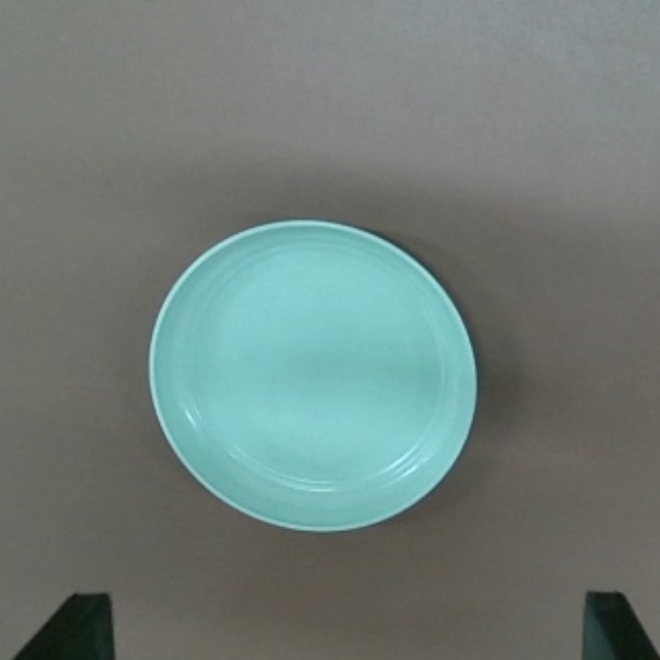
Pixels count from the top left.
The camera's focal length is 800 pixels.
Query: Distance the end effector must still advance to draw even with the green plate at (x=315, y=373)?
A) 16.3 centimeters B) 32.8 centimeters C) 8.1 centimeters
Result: B
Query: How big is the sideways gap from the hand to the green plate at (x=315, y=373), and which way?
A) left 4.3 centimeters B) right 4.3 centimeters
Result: A
